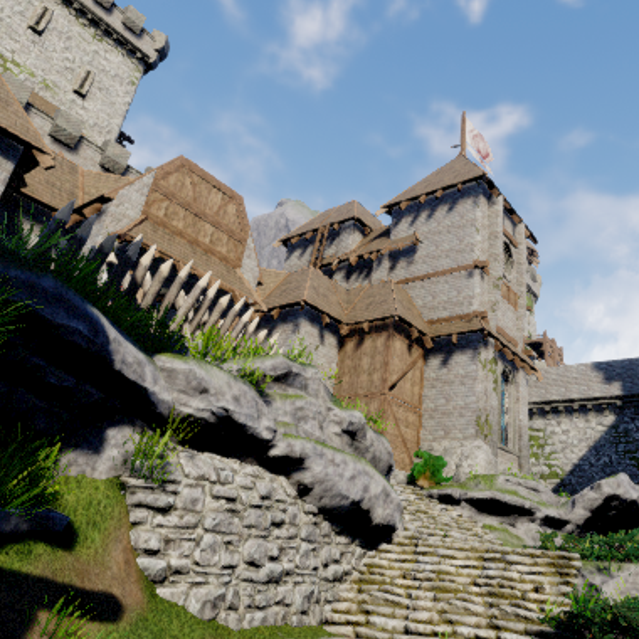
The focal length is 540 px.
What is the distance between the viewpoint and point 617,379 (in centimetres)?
3463

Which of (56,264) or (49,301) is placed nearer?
(49,301)

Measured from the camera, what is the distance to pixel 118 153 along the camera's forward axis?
116ft

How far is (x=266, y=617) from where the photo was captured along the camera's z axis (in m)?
10.2

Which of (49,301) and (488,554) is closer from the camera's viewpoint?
(49,301)

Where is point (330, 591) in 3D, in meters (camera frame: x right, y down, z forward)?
(0.34, 5.88, 12.16)

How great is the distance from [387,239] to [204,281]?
1971 centimetres

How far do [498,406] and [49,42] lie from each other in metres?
38.7

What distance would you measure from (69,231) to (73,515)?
15.4 meters

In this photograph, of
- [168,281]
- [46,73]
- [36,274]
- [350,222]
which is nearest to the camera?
[36,274]

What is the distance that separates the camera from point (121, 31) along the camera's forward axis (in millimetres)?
43433

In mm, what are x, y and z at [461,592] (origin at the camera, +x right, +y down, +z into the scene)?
(3245, 6097, 12051)

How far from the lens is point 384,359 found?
24319mm

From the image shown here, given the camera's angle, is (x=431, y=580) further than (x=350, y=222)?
No

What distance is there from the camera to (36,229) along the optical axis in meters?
20.1

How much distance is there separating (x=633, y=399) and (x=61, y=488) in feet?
116

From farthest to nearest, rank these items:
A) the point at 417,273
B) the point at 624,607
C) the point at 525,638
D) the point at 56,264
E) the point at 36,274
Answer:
the point at 417,273, the point at 525,638, the point at 624,607, the point at 56,264, the point at 36,274

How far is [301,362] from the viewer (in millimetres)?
13251

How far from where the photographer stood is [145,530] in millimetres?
8706

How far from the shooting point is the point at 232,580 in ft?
31.7

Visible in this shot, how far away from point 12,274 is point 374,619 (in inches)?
371

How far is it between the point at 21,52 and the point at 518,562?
42382 mm

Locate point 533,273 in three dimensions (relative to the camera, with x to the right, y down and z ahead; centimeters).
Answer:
(2952, -633, 6991)
